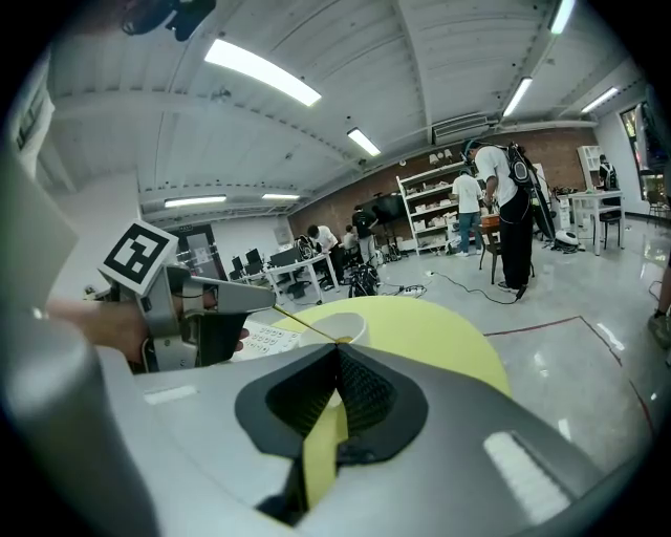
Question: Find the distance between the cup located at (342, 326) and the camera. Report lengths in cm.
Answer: Roughly 25.6 cm.

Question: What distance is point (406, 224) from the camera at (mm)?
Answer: It's 3967 mm away.

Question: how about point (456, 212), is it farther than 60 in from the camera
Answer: Yes.

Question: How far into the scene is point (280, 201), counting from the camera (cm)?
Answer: It's roughly 494.6 cm from the lens.

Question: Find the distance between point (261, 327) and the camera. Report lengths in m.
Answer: I'd estimate 0.378 m.

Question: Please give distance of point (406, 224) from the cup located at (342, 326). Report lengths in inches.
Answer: That's roughly 169.9 in.

